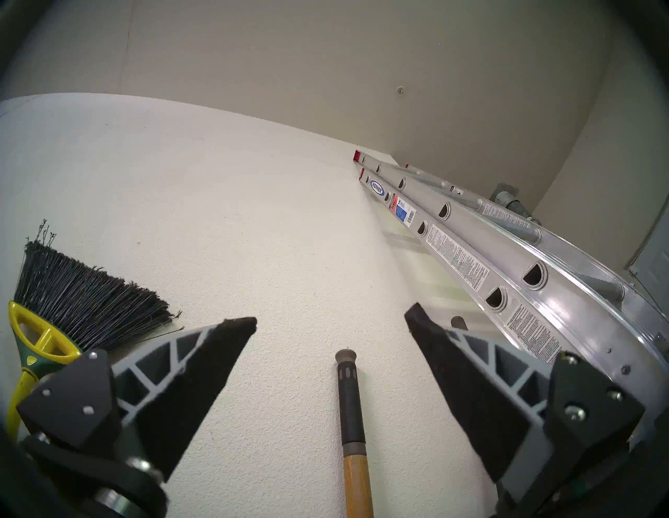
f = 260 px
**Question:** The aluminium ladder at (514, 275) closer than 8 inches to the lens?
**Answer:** No

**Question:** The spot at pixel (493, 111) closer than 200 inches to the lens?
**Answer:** Yes

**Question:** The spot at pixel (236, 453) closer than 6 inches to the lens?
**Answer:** No

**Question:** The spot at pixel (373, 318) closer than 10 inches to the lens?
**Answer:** No

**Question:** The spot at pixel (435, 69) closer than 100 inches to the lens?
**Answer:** Yes

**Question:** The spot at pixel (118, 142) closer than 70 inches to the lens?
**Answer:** Yes

